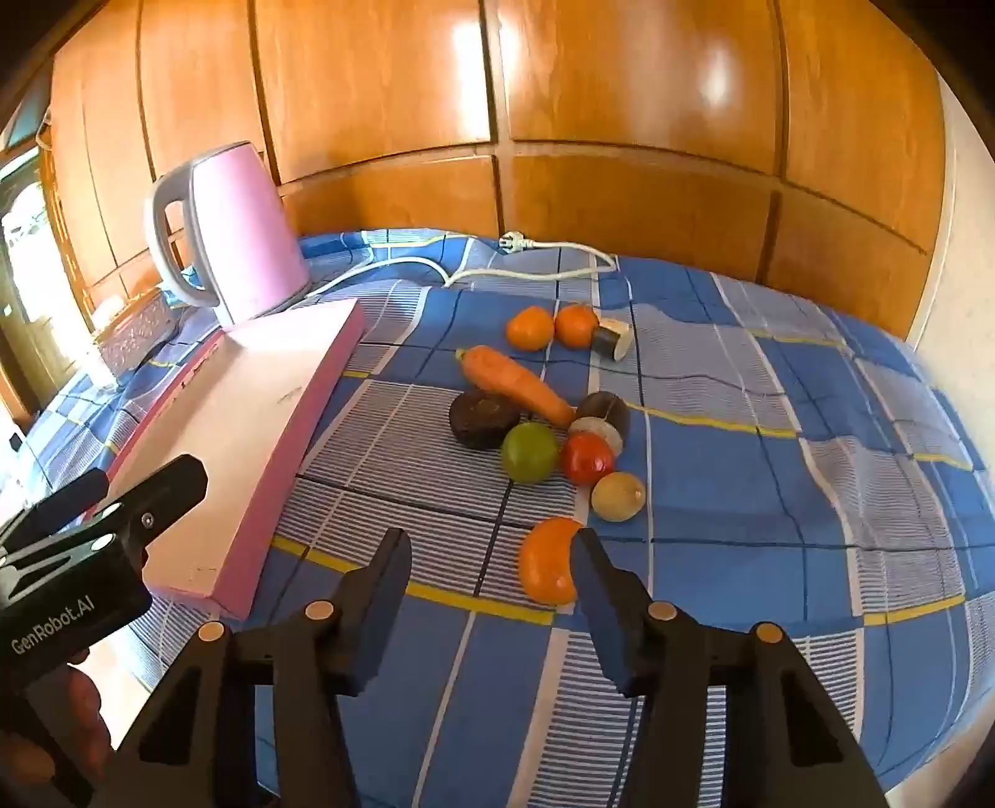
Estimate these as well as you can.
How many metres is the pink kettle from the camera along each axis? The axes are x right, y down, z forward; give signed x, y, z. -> (-0.281, -0.198, 0.355)
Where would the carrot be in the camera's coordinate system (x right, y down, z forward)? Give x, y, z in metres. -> (0.000, -0.043, 0.256)
